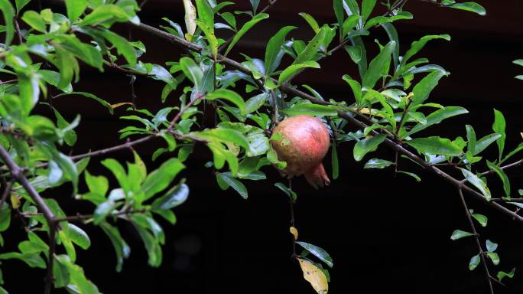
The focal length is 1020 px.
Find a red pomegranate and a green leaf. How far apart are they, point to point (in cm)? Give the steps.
Red pomegranate: pixel (303, 148), depth ≈ 106.0 cm
Green leaf: pixel (438, 118), depth ≈ 114.1 cm
Offset across the image ≈ 15.8 cm
Depth offset = 114.1 - 106.0 = 8.1 cm
Distance = sqrt(offset across the image^2 + depth offset^2) = sqrt(15.8^2 + 8.1^2) = 17.8 cm
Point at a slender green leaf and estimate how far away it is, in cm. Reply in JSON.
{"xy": [435, 146], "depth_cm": 112.4}
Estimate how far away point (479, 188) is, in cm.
114.6
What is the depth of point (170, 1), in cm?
149.2
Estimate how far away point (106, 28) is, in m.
0.95
